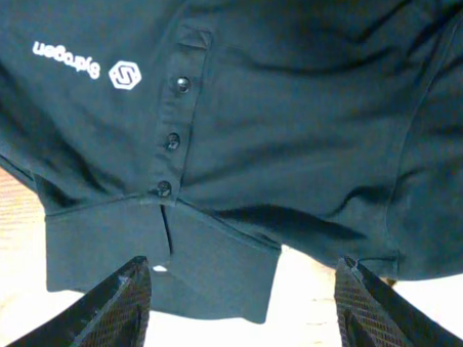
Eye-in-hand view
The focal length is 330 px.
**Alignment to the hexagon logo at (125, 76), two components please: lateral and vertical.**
9.7 centimetres left; 2.2 centimetres up

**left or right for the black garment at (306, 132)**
right

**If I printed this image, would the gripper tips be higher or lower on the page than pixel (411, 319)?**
higher

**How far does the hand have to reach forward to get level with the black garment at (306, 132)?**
around 18.5 centimetres

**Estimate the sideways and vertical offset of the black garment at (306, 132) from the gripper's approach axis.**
5.2 centimetres right; 2.0 centimetres down

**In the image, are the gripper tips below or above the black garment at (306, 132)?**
below

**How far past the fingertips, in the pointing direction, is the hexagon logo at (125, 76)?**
around 20.5 centimetres

